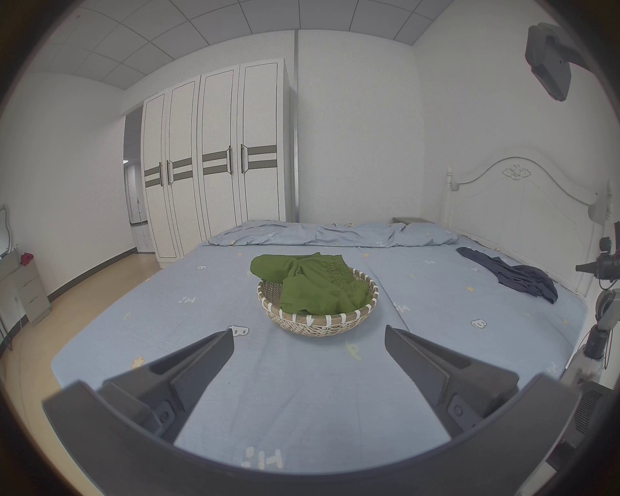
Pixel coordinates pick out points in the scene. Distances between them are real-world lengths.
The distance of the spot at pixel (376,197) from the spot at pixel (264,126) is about one hundred thirty-eight centimetres.
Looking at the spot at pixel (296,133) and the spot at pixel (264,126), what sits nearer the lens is the spot at pixel (264,126).
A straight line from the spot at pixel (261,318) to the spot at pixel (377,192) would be one hundred eighty-seven centimetres long.
